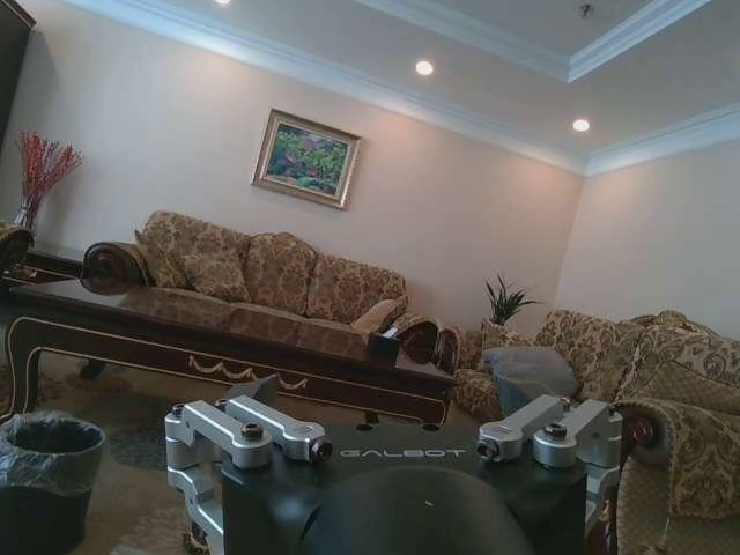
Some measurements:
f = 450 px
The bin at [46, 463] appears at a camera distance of 1.0 m.
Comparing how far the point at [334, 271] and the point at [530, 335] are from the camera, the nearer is the point at [334, 271].
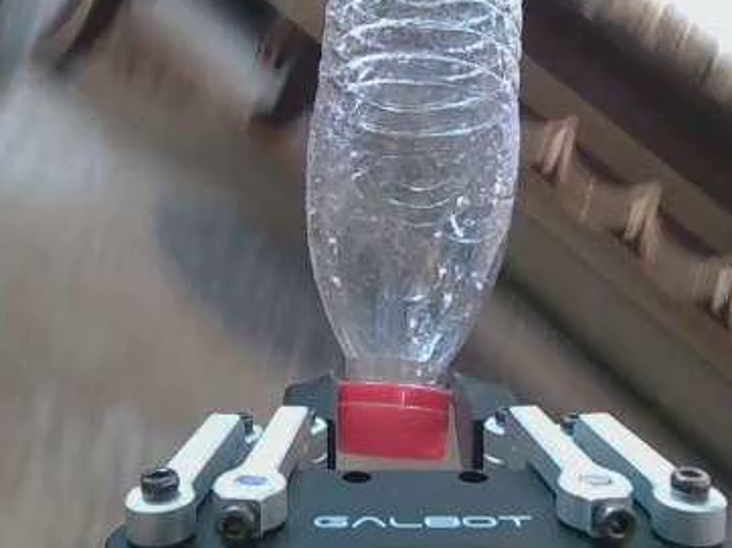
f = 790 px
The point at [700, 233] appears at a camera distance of 0.8 m.
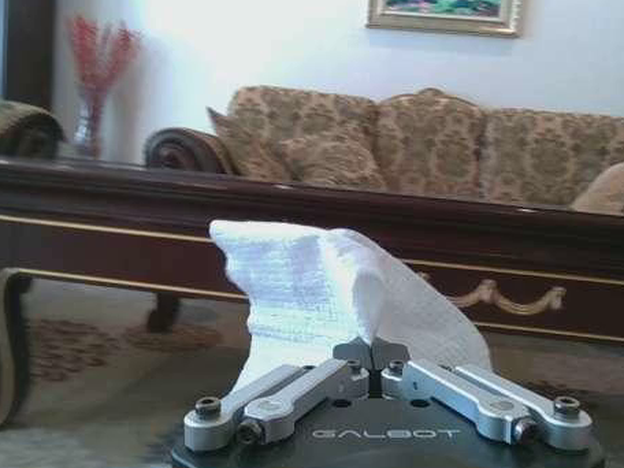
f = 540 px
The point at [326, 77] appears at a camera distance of 2.9 m.
